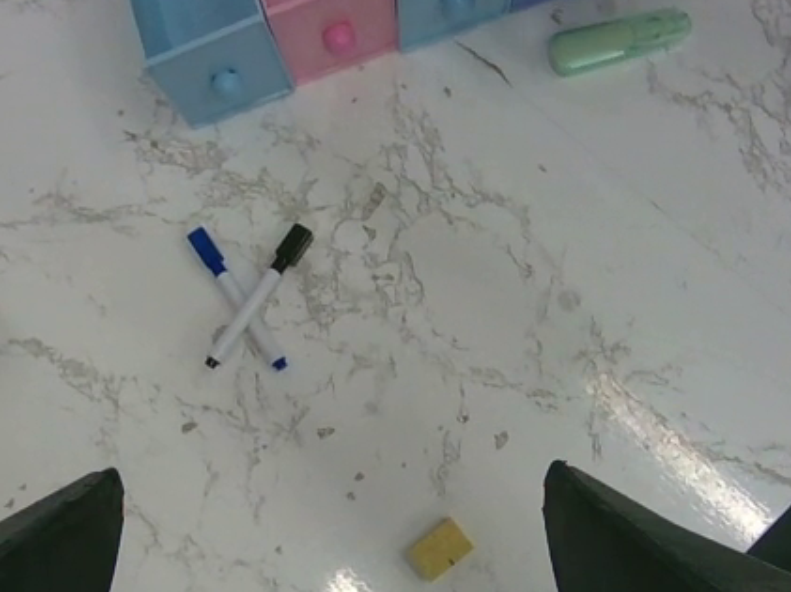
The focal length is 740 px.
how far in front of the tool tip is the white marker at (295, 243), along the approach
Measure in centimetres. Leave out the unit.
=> 28.0
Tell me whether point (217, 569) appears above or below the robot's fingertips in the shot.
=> below
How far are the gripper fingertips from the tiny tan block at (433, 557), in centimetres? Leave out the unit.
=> 28.4
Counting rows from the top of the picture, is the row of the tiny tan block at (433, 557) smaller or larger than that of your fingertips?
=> larger
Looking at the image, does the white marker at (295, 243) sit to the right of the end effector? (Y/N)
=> N
